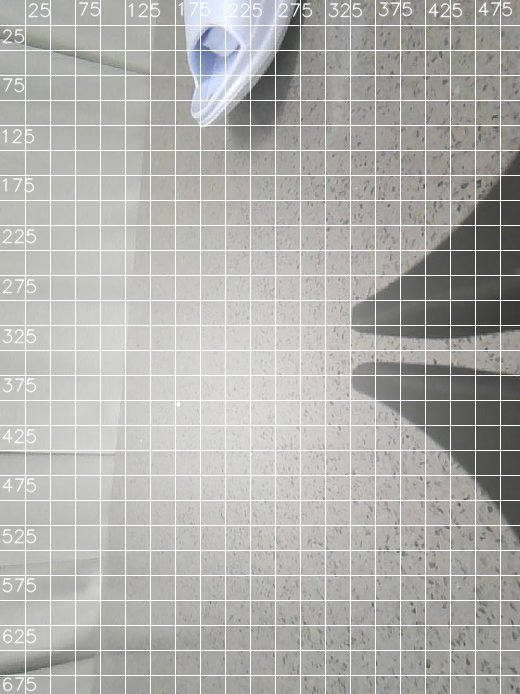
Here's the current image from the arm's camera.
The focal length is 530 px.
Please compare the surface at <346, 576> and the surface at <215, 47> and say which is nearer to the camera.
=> Closer: the surface at <346, 576>
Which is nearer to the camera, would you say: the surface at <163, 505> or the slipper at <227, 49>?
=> The slipper at <227, 49> is in front.
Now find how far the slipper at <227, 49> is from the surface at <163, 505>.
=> About 34.9 centimetres apart.
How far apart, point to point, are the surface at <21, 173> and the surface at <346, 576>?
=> Roughly 51.7 centimetres in a straight line.
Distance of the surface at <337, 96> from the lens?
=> About 27.7 centimetres from the camera.
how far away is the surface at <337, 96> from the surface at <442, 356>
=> Around 15.5 centimetres, point to point.
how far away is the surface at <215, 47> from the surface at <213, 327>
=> The distance is about 18.2 centimetres.
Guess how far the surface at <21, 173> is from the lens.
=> Its depth is about 56.9 centimetres.
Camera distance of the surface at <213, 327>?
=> Estimated at 39.6 centimetres.
